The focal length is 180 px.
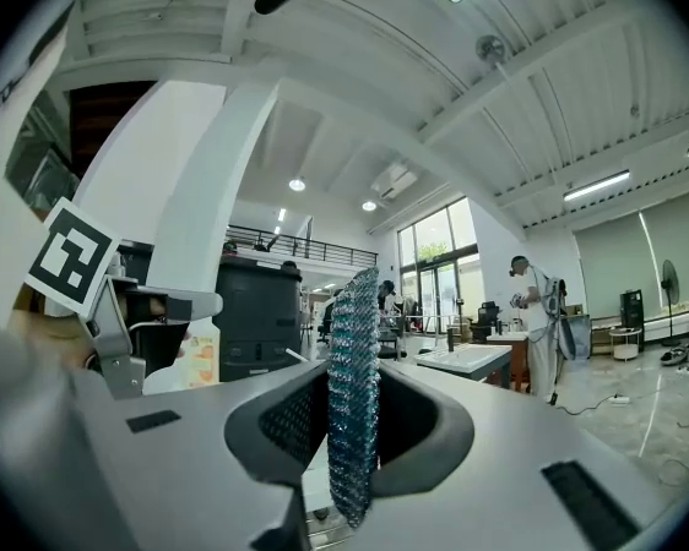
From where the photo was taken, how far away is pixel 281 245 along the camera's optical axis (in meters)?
6.199

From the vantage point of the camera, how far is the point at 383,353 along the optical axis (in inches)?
57.83

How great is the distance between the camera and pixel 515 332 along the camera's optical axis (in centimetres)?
161.1

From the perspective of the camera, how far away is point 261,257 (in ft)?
18.876

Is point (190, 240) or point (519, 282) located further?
point (519, 282)

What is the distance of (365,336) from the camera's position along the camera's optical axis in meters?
0.066

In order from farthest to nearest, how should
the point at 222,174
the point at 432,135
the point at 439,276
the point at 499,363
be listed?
the point at 439,276, the point at 432,135, the point at 499,363, the point at 222,174

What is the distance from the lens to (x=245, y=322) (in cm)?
87.5

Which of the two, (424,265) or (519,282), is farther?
(424,265)

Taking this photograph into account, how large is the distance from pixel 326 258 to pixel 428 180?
170.91 inches

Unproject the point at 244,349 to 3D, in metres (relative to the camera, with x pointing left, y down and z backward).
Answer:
(0.504, 0.373, -0.842)

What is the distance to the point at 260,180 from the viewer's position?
5.599 m

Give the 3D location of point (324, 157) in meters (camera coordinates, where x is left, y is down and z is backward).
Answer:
(0.605, -3.362, -4.712)

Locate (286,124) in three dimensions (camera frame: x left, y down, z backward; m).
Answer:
(1.499, -3.762, -3.743)

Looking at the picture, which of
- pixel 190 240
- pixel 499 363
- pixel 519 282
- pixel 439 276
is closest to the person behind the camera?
pixel 190 240

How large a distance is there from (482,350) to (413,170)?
5236 mm

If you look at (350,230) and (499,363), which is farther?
(350,230)

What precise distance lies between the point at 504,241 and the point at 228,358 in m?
5.338

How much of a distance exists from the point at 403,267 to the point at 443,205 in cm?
257.4

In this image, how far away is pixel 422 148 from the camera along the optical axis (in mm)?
1541

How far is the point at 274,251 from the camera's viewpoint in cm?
609.2

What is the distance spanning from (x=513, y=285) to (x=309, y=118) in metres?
6.187

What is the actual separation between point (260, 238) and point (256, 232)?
0.276m
